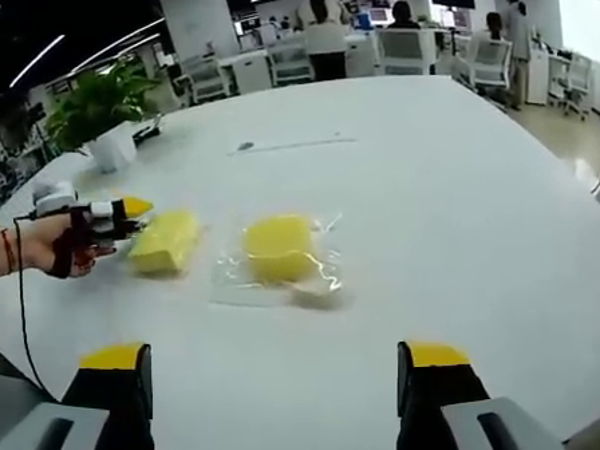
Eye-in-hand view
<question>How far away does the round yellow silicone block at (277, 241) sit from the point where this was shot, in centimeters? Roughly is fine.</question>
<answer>31cm</answer>
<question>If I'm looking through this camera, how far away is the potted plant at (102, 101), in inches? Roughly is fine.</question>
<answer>25in</answer>
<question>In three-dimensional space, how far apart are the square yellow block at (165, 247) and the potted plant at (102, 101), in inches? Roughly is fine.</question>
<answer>23in</answer>
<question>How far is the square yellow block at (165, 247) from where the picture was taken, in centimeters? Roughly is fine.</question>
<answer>35cm</answer>
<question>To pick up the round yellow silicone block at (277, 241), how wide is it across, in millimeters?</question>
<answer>73mm</answer>
